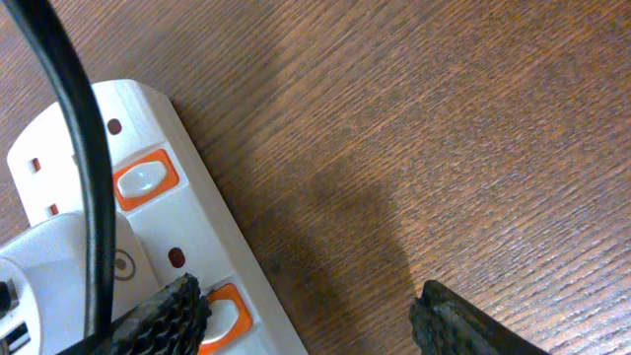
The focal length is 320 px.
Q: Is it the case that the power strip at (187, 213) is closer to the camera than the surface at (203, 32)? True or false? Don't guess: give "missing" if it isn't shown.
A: True
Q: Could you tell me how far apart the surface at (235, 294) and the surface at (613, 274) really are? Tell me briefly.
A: 11.3cm
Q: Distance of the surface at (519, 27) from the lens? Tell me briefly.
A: The depth is 10.7cm.
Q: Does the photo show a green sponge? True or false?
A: False
